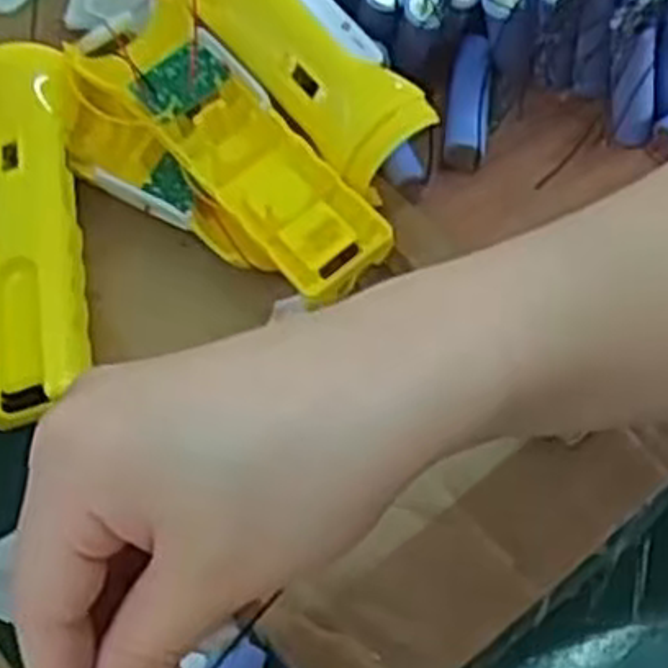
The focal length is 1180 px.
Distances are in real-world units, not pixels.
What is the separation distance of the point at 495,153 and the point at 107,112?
166 mm

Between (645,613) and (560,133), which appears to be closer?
(645,613)

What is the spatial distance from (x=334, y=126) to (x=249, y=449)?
22.3cm

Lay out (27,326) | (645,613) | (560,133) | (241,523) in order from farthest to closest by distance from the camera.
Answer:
(560,133)
(27,326)
(645,613)
(241,523)

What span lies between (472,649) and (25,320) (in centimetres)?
21.0

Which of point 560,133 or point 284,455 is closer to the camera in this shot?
point 284,455

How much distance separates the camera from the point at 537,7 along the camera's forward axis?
1.569ft

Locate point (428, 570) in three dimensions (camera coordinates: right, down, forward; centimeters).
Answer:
(3.4, 8.6, 42.4)

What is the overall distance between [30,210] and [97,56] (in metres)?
0.077

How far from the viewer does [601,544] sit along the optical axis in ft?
1.411

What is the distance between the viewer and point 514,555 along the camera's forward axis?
1.409 feet

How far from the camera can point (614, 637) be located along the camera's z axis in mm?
414

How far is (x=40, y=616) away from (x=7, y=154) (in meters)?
0.264

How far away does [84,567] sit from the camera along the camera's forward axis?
0.933 feet

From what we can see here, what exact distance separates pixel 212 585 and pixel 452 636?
159 mm

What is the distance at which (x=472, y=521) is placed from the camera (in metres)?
0.430

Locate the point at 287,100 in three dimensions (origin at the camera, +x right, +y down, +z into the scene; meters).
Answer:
(-0.018, -0.095, 0.482)

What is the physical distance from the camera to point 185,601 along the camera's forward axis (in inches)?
11.29

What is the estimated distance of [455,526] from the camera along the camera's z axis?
42.8 centimetres

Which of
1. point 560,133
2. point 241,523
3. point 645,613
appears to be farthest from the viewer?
point 560,133

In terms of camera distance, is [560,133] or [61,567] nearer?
[61,567]

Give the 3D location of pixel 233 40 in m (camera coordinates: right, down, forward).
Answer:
(-0.041, -0.120, 0.489)

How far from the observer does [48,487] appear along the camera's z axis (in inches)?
10.90
